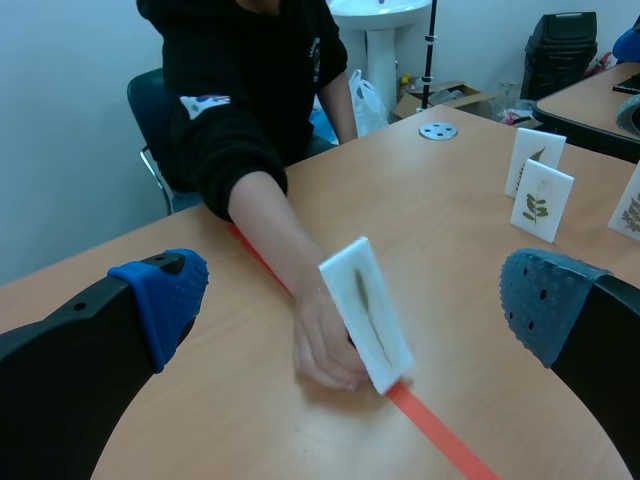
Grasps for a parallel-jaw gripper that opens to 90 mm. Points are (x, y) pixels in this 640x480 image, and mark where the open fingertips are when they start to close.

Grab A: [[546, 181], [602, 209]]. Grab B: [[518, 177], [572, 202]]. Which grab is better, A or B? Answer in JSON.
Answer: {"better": "B", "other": "slips"}

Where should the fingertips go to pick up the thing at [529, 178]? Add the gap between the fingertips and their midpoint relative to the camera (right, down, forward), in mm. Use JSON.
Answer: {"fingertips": [[512, 177], [577, 204]], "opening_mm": 87, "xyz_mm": [277, -74, 492]}

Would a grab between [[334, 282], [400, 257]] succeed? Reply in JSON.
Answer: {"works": false, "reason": "finger_hits_object"}

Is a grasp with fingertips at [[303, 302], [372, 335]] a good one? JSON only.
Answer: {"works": false, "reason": "slips"}

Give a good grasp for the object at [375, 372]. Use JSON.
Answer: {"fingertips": [[311, 314], [375, 251]]}

